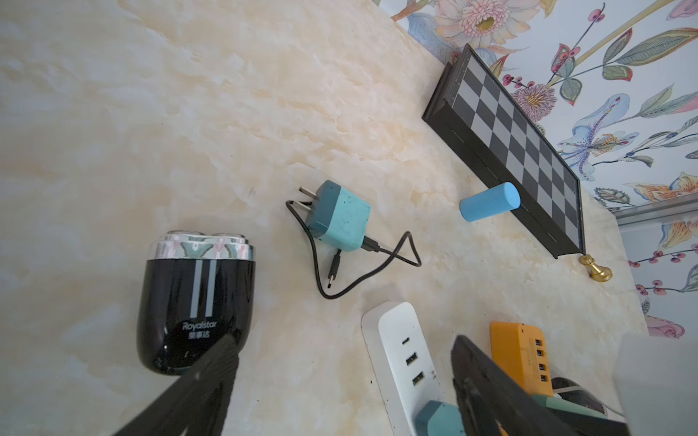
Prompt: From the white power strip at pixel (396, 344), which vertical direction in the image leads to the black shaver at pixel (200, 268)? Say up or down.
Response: Up.

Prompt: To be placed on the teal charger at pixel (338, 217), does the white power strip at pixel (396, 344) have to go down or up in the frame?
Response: Up.

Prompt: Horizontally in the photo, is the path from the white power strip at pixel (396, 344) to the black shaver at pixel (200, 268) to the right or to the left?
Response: Left.

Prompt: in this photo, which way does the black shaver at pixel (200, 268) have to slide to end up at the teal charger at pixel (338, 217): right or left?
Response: Right.

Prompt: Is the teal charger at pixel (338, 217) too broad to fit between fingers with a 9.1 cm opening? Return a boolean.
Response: False

